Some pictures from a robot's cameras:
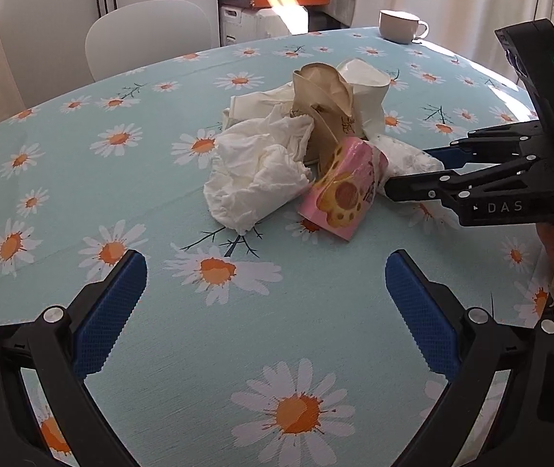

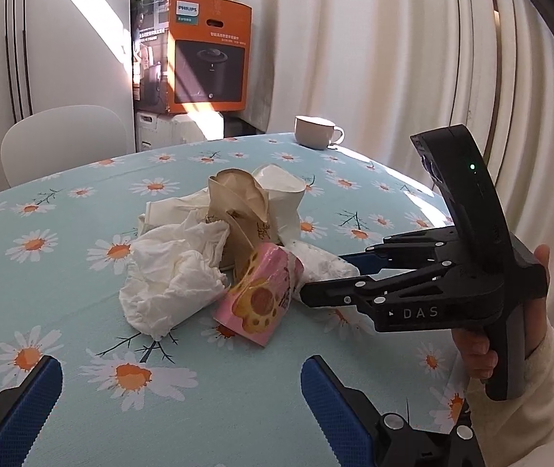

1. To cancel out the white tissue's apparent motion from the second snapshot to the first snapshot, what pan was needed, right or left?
Right
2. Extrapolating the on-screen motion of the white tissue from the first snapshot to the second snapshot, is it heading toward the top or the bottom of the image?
The bottom
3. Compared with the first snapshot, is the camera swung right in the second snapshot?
Yes
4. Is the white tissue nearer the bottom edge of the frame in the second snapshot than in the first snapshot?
Yes
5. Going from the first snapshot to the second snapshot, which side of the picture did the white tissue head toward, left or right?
Left
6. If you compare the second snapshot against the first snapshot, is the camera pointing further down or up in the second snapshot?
Up
